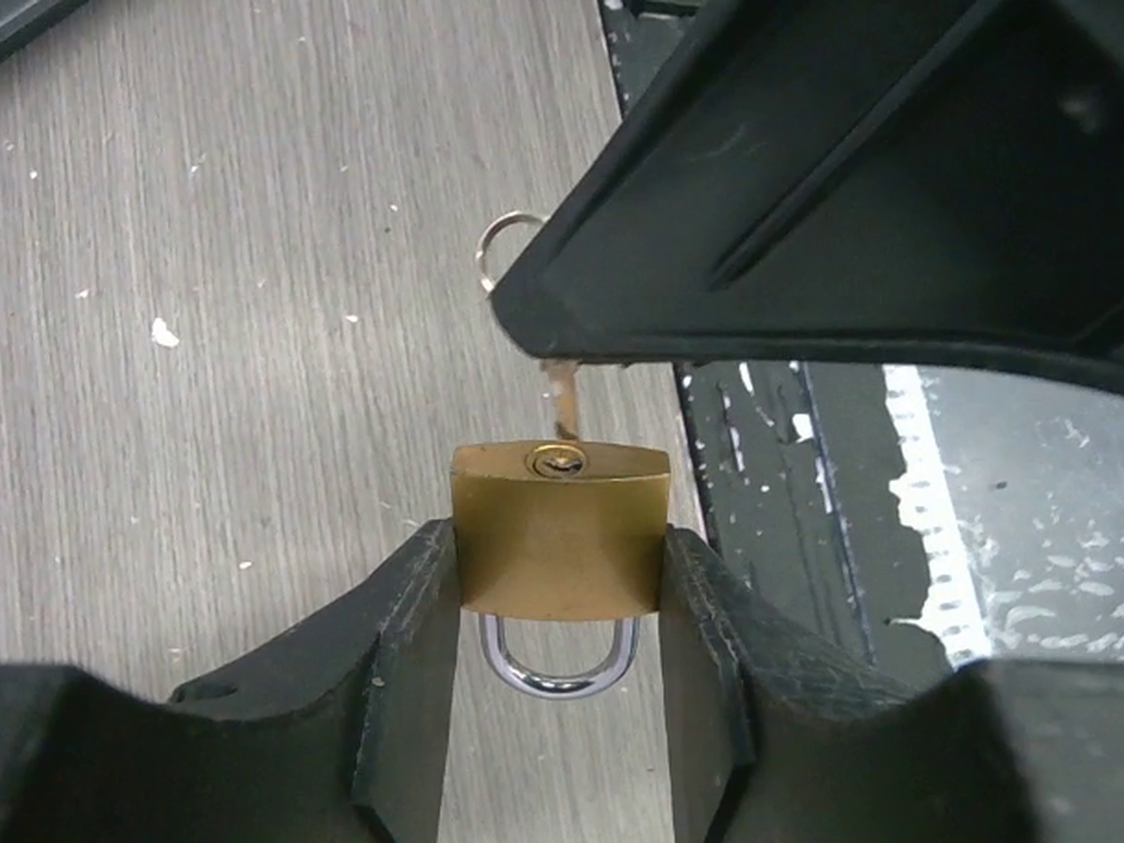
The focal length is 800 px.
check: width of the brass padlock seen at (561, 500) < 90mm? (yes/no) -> yes
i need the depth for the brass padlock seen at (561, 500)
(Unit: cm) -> 13.1cm
